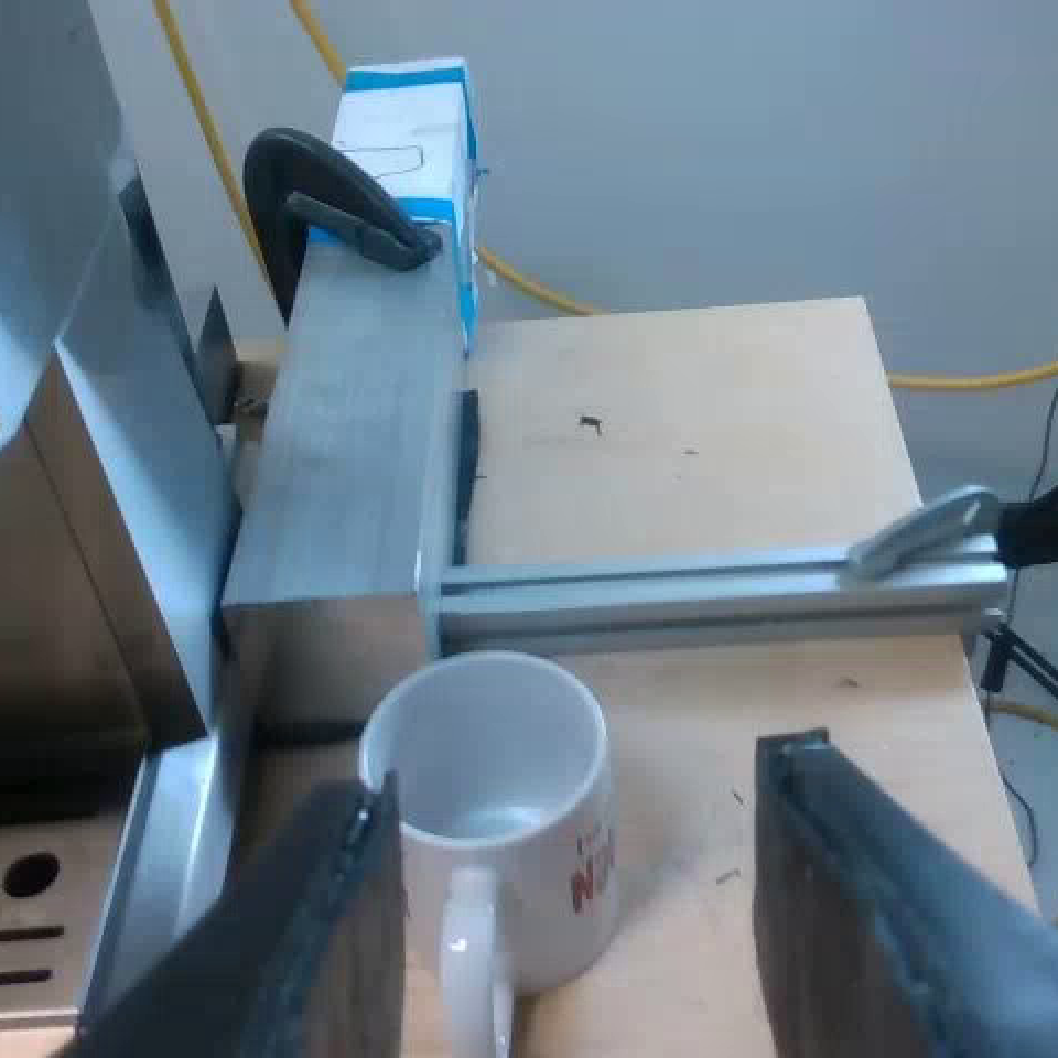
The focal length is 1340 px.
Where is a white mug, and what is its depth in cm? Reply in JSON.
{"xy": [494, 748], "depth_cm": 48.0}
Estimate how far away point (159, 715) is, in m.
0.49
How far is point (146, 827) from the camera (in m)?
0.47
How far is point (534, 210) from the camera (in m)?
1.32
